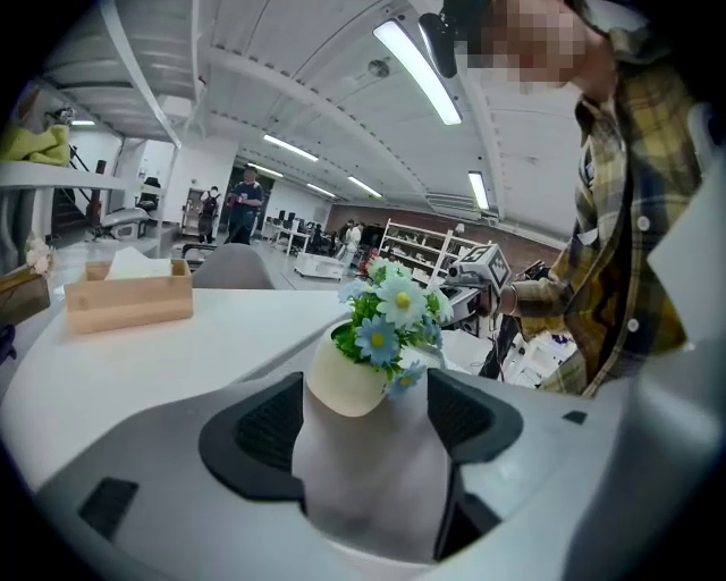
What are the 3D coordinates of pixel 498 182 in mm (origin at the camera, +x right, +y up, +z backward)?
(2227, 1846, -2228)

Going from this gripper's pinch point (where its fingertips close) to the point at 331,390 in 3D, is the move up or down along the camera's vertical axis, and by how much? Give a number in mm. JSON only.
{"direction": "down", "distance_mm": 74}

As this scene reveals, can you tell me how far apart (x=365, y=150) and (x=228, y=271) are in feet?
12.26

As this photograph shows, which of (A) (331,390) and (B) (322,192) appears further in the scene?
(B) (322,192)

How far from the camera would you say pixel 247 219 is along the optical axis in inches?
89.68

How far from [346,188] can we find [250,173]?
10.970ft

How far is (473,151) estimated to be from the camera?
202.8 centimetres

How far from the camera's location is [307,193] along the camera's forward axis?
15.198ft

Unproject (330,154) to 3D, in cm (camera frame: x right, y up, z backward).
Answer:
(-93.1, 331.8, -352.2)

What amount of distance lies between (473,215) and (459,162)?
1762mm

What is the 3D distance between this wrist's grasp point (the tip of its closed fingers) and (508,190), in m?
4.14

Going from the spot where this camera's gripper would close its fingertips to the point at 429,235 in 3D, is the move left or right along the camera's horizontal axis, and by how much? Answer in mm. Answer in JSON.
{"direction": "right", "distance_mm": 1674}

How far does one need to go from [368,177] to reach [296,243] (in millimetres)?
2764

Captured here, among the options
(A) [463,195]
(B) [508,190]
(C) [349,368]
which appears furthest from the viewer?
(A) [463,195]

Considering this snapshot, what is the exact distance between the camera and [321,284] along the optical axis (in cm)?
342.8

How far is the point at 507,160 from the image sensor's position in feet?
5.95

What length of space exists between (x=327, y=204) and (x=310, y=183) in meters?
0.85

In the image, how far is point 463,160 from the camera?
2.37m

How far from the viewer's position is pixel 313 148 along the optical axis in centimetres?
331.6

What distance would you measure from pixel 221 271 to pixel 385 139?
3.39 metres

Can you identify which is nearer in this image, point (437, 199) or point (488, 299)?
point (488, 299)

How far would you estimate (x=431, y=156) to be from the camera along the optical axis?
2.62 metres

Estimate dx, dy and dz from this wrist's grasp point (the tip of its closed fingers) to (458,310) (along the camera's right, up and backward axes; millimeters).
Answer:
(121, 24, -118)

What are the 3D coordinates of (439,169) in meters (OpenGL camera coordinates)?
(1.471, 2.493, -2.977)

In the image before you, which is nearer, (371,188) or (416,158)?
(416,158)

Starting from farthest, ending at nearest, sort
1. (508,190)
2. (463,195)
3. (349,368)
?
(463,195)
(508,190)
(349,368)

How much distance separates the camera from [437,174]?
3185 millimetres
